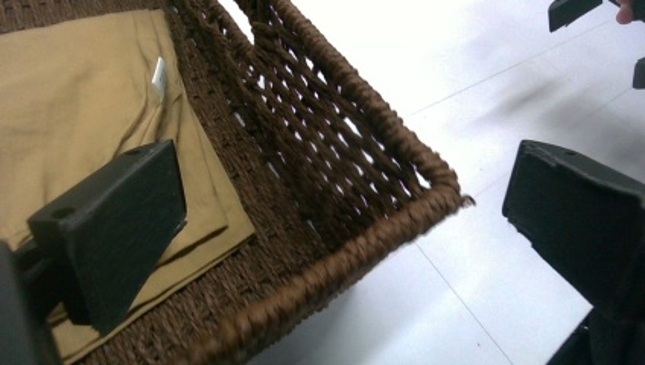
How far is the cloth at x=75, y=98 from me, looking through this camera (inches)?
8.7 inches
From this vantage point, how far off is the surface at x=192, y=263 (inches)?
7.5 inches
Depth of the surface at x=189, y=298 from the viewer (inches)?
7.3 inches
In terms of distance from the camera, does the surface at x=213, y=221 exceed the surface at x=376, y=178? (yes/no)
yes
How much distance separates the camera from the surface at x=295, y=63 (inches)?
6.7 inches
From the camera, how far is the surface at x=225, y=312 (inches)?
7.3 inches
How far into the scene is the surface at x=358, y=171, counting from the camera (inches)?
6.1 inches
